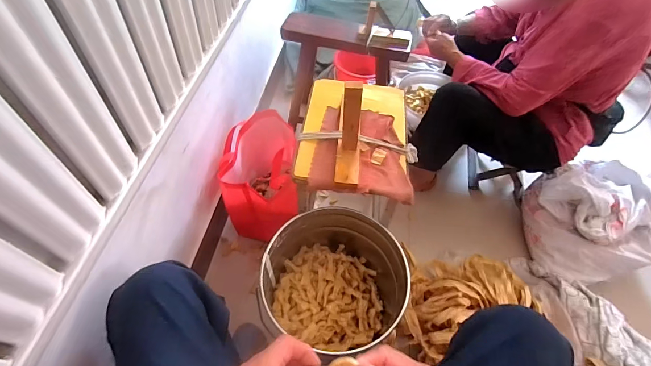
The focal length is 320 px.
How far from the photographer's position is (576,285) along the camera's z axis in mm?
818

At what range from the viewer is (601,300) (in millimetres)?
778

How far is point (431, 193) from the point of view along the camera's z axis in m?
1.21

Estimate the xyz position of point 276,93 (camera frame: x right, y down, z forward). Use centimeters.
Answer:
(-21.1, -38.7, 139.4)

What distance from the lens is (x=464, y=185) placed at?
3.842 feet

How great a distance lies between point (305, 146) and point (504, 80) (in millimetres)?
523

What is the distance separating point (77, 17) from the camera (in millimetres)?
373

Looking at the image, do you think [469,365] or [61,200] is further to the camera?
[469,365]

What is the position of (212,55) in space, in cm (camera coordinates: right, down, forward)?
(-24.9, -28.4, 72.2)

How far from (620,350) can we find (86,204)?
3.419 ft

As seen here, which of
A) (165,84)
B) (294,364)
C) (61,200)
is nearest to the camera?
(294,364)

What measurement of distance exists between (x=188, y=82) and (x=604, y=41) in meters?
0.88

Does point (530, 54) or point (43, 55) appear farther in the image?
point (530, 54)

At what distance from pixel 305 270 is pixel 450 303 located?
0.37 meters

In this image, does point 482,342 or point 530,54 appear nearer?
point 482,342

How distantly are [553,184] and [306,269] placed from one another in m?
0.74

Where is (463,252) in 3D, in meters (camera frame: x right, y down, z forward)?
(0.502, 0.250, 1.151)

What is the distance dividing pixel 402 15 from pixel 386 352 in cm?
151.9

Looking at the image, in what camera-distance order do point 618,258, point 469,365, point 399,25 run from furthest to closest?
point 399,25
point 618,258
point 469,365

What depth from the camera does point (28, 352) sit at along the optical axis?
37.0cm

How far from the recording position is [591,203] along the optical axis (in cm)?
83.9

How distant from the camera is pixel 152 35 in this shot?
0.51 metres

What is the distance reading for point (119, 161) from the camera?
0.48 meters
